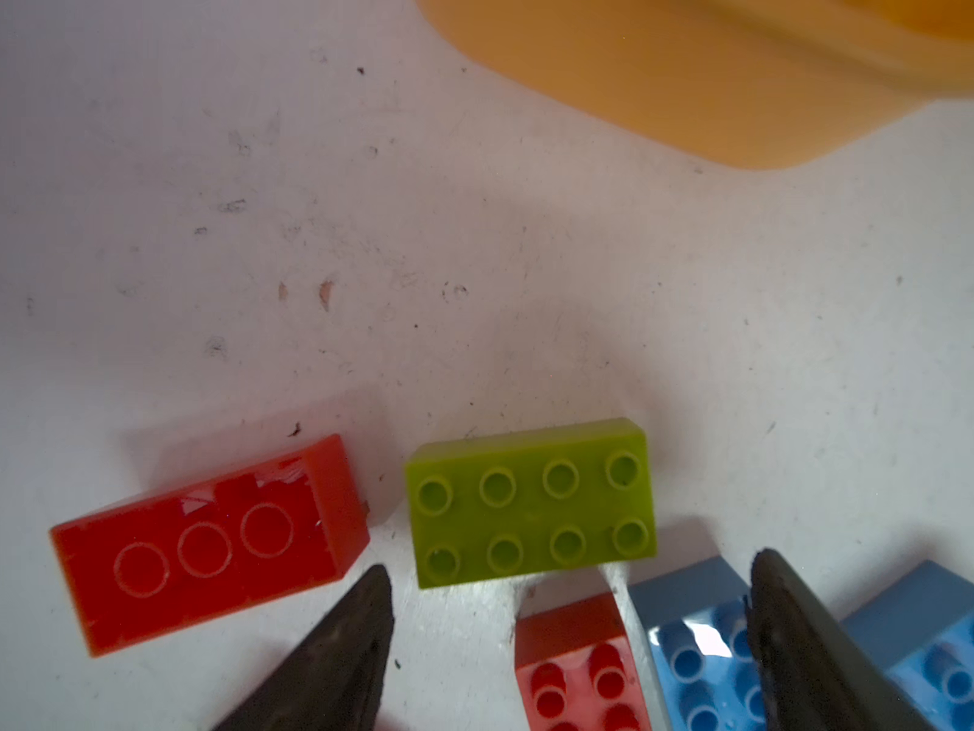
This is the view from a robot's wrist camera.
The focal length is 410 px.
How big is the sideways gap from the hand to the blue lego seen at <695, 638>, and which way?
[1] right 3.3 centimeters [2] left 3.3 centimeters

1

In the gripper's own frame, what is the left/right and up/down move toward the red lego seen at <580, 658>?
[1] right 1.3 centimeters, down 2.9 centimeters [2] right 1.3 centimeters, up 2.9 centimeters

1

how far do I still have to push forward to be even with the green lego seen at <529, 503>
[1] 1.9 centimeters [2] 3.9 centimeters [3] 16.7 centimeters [4] 8.1 centimeters

1

